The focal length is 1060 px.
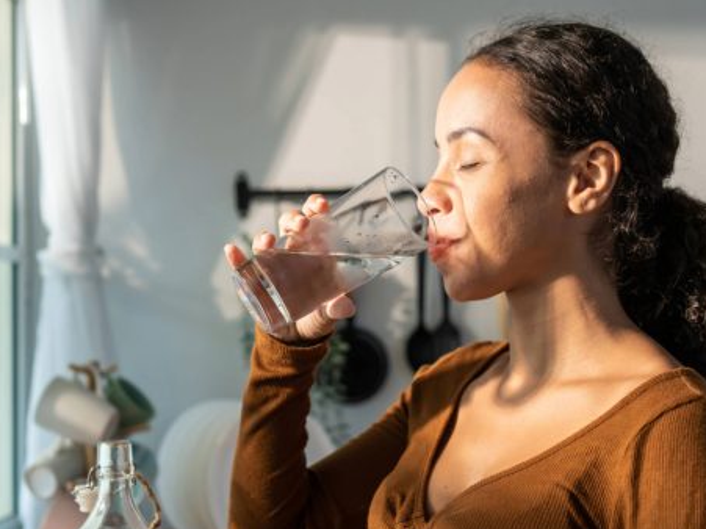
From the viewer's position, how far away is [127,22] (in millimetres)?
3836

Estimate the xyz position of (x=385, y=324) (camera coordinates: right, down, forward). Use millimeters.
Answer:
(118, 217, 3811)

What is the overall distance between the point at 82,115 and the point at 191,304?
2.70 feet

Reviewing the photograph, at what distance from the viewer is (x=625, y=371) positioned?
1.11 meters

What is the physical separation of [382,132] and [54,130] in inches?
46.1

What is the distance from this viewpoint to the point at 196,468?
2.99 m

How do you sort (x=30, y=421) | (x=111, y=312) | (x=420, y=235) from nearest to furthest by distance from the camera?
(x=420, y=235) → (x=30, y=421) → (x=111, y=312)

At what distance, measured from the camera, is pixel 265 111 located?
385 cm

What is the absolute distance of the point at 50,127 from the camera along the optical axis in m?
3.28

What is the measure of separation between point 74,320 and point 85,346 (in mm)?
88

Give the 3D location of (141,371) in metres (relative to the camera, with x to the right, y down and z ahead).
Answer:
(-0.76, 0.38, 3.77)

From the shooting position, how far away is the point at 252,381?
4.13 ft

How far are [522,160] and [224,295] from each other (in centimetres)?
275

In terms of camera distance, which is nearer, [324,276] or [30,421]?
[324,276]

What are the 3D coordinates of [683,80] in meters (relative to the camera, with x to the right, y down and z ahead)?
(1.17, -0.65, 3.78)

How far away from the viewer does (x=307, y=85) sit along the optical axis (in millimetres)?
3851

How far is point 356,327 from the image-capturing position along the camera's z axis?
12.4ft

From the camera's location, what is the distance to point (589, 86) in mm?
1119

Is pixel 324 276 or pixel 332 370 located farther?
pixel 332 370

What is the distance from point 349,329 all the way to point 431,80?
939 mm

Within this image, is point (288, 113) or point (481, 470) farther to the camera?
point (288, 113)

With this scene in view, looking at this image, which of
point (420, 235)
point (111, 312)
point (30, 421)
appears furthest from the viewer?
point (111, 312)

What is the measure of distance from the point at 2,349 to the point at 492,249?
8.60ft
